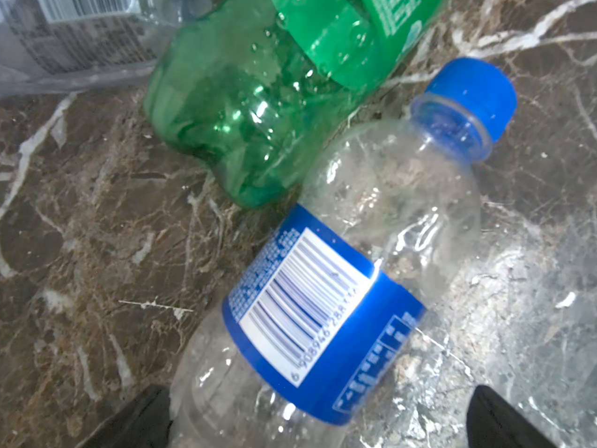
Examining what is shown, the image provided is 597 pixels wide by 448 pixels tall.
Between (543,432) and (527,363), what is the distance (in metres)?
0.028

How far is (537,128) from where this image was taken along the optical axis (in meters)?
0.137

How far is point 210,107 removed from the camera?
0.098 m

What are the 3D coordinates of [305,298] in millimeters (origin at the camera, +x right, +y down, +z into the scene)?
(2, 19, 86)

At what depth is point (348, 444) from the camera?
0.446 ft

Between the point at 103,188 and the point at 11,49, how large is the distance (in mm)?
57

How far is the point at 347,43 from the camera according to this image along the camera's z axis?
0.096m

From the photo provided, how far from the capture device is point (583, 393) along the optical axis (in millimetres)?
127

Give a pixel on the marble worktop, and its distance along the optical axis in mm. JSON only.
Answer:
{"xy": [18, 235], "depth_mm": 158}

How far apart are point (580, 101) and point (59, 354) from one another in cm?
26.2

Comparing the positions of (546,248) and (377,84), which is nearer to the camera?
(377,84)

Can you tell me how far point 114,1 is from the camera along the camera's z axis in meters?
0.106

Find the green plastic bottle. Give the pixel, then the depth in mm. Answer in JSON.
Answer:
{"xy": [286, 75], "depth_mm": 97}

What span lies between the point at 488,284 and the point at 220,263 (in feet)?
0.397

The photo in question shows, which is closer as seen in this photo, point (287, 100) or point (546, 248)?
point (287, 100)

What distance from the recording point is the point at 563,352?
12.9 cm

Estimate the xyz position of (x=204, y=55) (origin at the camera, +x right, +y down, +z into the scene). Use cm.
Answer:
(-2.8, -4.8, 9.9)

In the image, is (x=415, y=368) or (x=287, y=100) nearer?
(x=287, y=100)

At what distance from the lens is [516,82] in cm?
13.9
